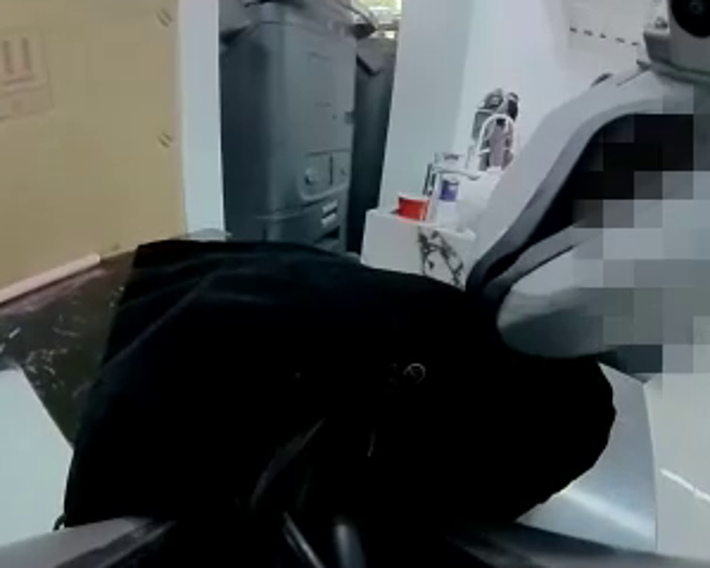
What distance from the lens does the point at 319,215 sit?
3.688 feet

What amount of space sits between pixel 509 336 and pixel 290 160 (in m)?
0.944

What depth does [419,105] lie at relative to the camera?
3.995 ft

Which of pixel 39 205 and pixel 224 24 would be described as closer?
pixel 39 205

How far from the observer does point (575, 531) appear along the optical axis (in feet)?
0.436

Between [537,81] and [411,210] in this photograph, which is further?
[537,81]

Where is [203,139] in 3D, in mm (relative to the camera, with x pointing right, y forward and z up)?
(-284, 643, 289)

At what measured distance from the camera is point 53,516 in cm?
10.6

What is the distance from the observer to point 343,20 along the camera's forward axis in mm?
926

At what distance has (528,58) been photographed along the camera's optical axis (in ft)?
3.805

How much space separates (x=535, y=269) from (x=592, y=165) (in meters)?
0.045

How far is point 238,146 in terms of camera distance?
0.870m

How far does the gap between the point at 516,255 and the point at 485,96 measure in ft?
4.468

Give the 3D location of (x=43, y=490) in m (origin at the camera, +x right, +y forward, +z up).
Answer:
(-0.149, 0.116, -0.097)

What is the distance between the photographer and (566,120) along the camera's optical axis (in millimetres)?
113

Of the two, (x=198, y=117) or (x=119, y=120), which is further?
(x=198, y=117)

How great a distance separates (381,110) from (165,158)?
1161 millimetres
